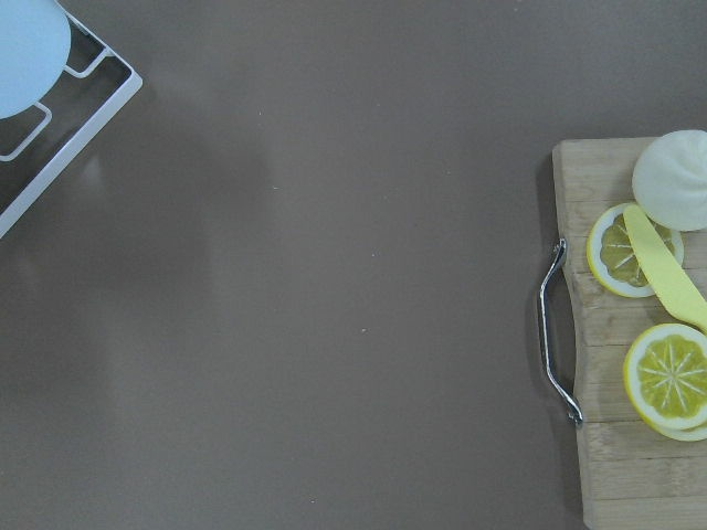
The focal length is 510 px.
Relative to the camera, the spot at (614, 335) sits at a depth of 31.0 centimetres.
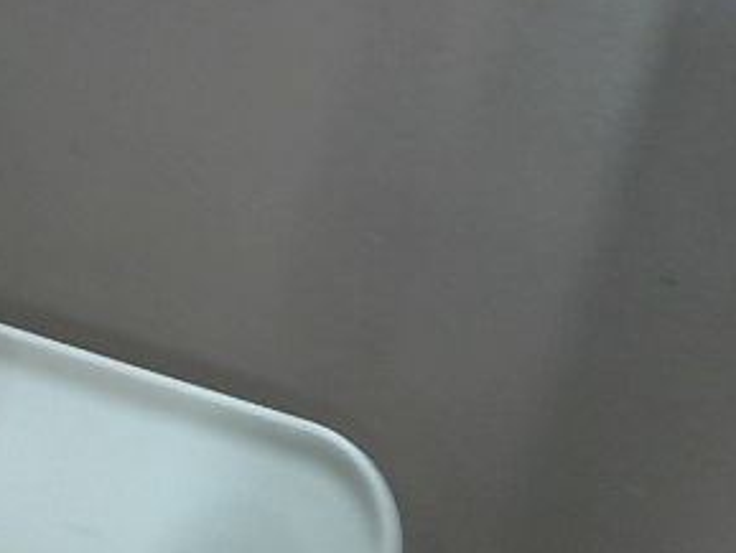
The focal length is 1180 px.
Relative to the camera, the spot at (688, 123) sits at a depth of 34.0 centimetres.
